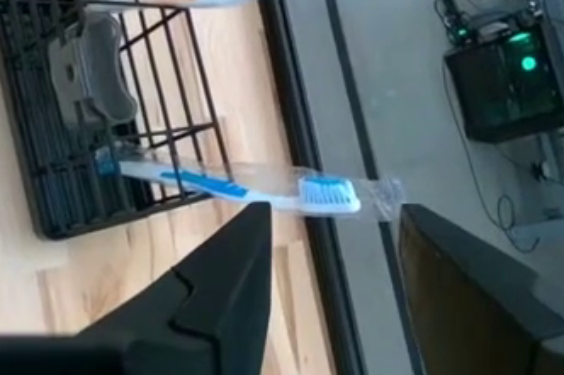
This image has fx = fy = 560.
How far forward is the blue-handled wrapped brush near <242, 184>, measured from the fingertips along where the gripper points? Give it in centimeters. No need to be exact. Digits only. 17
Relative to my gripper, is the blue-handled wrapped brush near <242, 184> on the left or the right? left
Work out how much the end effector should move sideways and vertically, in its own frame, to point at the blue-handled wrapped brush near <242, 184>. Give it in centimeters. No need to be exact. left by 3, then down by 8
